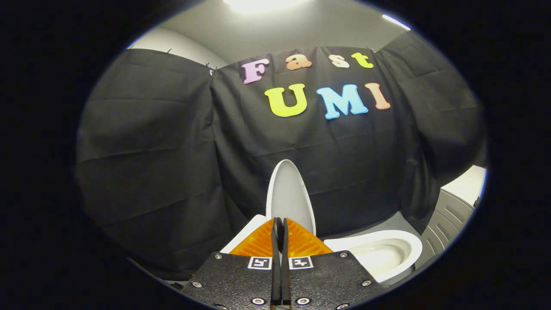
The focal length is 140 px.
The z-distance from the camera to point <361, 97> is 0.90 m.
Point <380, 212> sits 1.00 m from the camera.
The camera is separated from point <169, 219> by 0.55 m.
